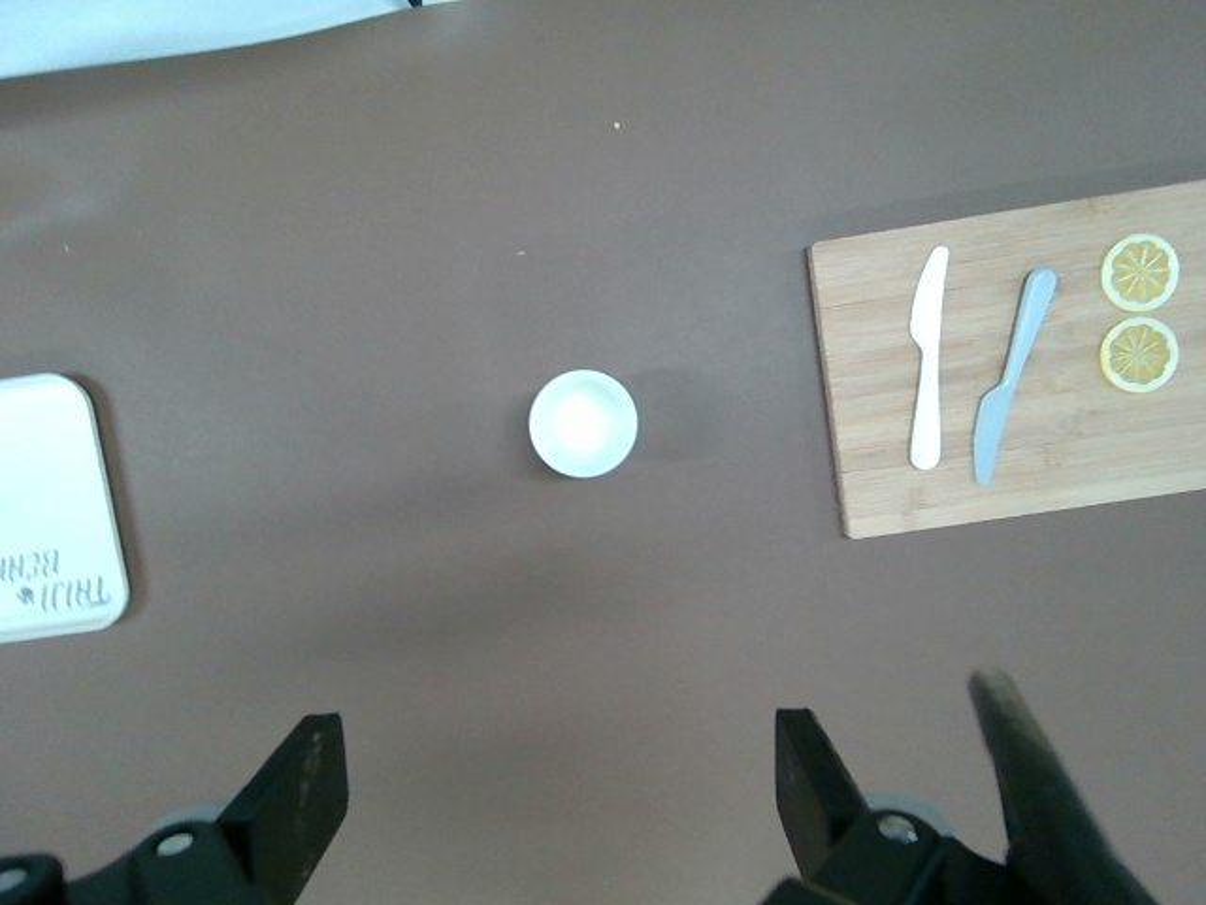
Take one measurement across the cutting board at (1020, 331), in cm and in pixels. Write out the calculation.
Real size ≈ 23.6 cm
Edges: (1003, 211), (1047, 510)
Apparent size = √((1047 - 1003)² + (510 - 211)²) = 302 px
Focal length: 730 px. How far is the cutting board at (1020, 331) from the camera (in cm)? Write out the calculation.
Depth = focal length × real size / apparent size = 730 × 23.6 / 302 = 57.0 cm
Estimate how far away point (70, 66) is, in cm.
59.3
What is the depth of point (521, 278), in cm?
59.1
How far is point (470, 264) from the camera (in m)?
0.593
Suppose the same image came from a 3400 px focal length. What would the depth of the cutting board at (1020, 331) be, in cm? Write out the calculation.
Depth = focal length × real size / apparent size = 3400 × 23.6 / 302 = 265.7 cm
